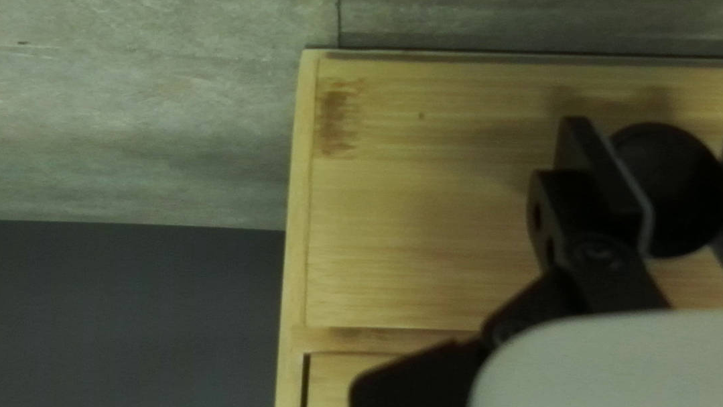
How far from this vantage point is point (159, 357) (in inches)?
20.88

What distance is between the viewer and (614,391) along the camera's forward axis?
7.4 cm

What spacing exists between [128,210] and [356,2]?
0.331 meters

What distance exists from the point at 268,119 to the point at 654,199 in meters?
0.161

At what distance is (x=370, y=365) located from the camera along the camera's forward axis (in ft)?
0.566

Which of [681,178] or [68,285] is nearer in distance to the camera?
[681,178]

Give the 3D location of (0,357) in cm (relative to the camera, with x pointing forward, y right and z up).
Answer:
(52.6, -25.9, -10.9)

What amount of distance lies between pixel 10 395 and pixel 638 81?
19.45 inches

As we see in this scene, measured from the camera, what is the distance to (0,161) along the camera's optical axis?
13.99 inches

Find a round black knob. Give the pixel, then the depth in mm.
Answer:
[674, 189], 155 mm

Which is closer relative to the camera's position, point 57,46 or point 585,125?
point 585,125

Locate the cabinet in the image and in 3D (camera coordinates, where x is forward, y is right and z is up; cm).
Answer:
(433, 195), at (18.4, 1.9, 0.2)

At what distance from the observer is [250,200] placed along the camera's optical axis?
0.430 meters

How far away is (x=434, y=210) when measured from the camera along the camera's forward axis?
18.3 centimetres

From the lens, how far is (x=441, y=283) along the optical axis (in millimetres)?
178

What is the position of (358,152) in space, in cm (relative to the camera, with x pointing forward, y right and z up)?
(18.8, -0.1, 1.3)

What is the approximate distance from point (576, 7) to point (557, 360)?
0.422 ft

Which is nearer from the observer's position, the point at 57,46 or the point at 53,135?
the point at 57,46

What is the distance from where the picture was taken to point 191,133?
0.983 ft
